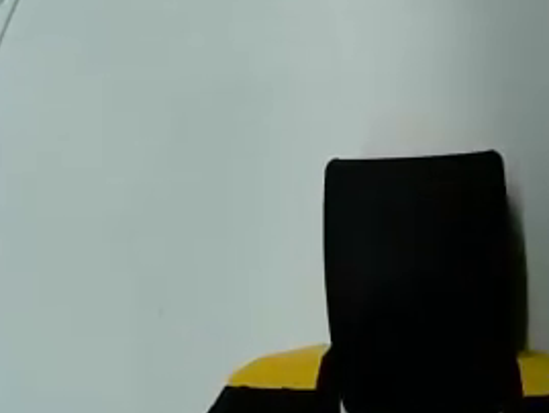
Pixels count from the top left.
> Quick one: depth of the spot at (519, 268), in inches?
About 4.9 inches
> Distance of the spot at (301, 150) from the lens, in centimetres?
About 16.1 centimetres
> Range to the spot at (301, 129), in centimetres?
About 16.3 centimetres
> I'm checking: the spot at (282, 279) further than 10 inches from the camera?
No
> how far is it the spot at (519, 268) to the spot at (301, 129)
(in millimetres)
About 94 millimetres
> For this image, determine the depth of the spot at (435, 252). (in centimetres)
About 10.1 centimetres
